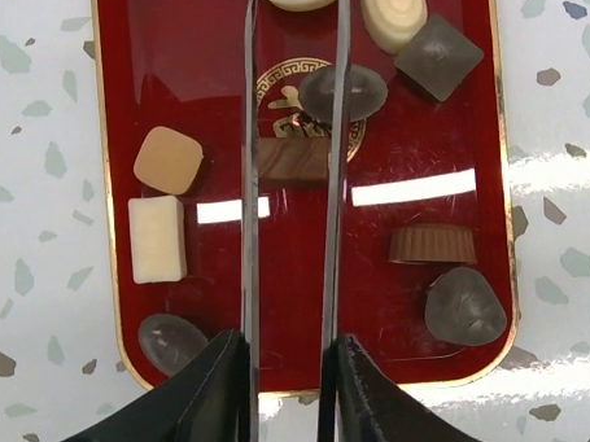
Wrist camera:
- camera range to the gold-rimmed red tray near (x=189, y=62): 0.238 m
- camera range to the spot at (x=195, y=97): 0.237 m
- camera range to the spot at (x=424, y=222): 0.223 m
- camera range to the spot at (x=65, y=163): 0.243 m
